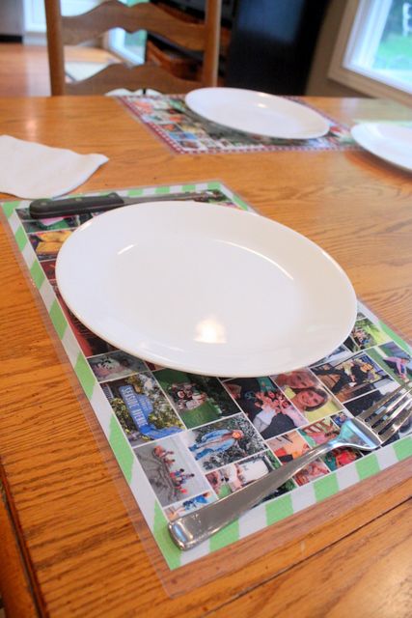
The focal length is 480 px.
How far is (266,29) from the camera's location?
2424 mm

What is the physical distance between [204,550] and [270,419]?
0.13 m

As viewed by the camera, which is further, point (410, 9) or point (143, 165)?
point (410, 9)

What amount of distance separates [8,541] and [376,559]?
0.26 metres

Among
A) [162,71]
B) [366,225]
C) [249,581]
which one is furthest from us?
[162,71]

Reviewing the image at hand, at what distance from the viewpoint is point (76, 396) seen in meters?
0.41

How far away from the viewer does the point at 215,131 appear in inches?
38.3

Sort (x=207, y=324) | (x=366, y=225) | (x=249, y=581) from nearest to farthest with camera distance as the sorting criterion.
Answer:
(x=249, y=581) < (x=207, y=324) < (x=366, y=225)

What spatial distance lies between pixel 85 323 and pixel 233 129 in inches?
27.8

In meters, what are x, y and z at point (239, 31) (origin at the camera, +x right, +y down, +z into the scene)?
(0.17, -1.38, 2.38)

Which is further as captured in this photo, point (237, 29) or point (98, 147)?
point (237, 29)

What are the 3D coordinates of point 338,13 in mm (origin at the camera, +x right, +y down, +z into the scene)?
(679, -1519, 2459)

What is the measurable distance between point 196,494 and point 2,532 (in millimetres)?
139

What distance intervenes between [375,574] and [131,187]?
0.59 metres

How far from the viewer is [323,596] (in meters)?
0.31

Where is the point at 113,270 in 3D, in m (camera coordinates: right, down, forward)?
(-0.10, -0.04, 0.51)

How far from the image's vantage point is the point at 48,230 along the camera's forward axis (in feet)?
1.98

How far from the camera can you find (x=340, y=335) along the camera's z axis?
0.45 meters

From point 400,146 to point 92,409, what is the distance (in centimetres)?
97

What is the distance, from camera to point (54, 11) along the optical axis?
1026mm

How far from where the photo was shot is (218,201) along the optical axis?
29.1 inches

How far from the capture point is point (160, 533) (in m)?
0.32

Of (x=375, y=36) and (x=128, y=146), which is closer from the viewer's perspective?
(x=128, y=146)
